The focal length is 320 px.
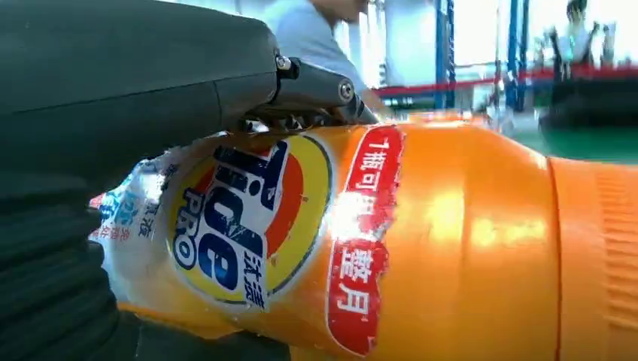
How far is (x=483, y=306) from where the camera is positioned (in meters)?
0.083
